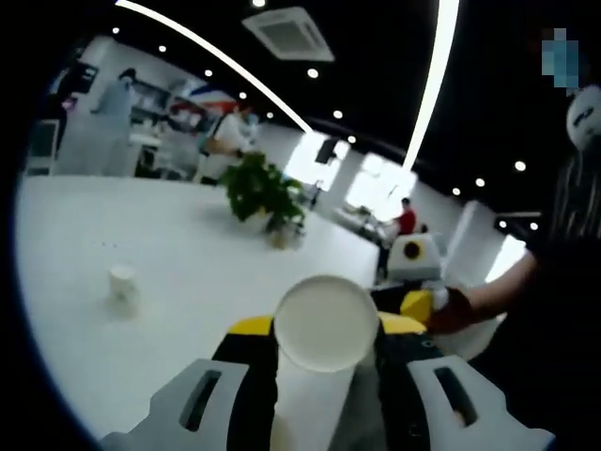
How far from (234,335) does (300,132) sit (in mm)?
6029

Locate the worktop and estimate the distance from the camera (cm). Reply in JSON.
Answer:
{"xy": [178, 272], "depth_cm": 37.2}

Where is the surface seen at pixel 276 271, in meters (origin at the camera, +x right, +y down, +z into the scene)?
(-0.144, 0.128, 0.622)

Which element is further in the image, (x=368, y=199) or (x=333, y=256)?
(x=368, y=199)

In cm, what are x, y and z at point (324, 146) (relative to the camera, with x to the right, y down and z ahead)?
(3.5, -99.3, 219.9)

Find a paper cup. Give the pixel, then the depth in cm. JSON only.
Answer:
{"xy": [326, 325], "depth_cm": 9.0}

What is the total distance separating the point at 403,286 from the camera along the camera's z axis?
238mm

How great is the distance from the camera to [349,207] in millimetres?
5033

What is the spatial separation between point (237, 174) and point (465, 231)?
5.308m

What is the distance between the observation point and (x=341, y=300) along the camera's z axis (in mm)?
99

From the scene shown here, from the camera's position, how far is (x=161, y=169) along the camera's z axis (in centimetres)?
179.6

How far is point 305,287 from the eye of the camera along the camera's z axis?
0.102m

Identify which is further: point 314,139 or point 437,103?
point 314,139

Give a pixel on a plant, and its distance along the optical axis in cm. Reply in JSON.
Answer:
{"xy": [262, 193], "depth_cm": 69.7}

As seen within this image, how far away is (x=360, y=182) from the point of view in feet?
16.807

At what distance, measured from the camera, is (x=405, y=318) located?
9.4 centimetres

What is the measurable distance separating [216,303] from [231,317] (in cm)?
4.8

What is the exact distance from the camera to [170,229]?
49.8 centimetres

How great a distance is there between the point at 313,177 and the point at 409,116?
299.5 centimetres

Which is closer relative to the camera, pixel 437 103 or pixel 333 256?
pixel 333 256

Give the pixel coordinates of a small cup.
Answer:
[122,285]
